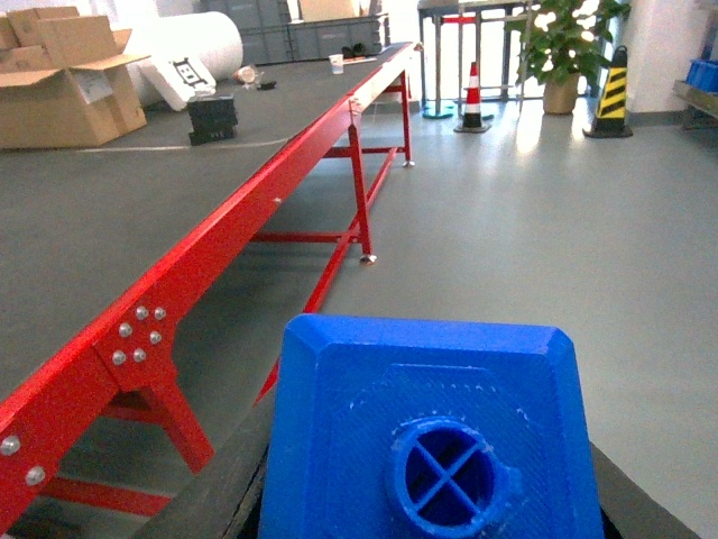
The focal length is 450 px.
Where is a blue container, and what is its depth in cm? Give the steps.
Position in the image: (420, 429)
Edges: (274, 427), (585, 427)
Span in pixels = 585 - 274 = 311 px
Actual span: about 4.5 cm
Distance = focal length * actual span / span in pixels = 450 * 4.5 / 311 = 6.5 cm
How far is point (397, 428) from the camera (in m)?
0.06
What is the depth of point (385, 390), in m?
0.07
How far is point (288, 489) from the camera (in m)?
0.06
